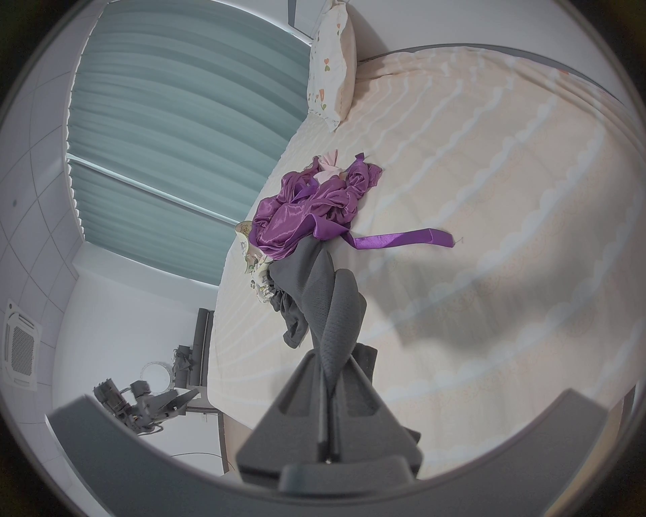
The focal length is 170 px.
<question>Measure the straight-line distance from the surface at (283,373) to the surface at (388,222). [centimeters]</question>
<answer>35.3</answer>
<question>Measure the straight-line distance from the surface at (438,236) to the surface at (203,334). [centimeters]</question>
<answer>308.0</answer>
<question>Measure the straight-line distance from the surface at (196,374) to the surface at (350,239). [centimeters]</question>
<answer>288.1</answer>
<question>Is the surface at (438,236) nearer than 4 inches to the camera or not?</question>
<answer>nope</answer>
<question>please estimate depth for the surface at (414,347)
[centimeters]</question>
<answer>15.6</answer>
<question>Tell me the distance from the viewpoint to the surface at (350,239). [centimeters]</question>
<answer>27.9</answer>
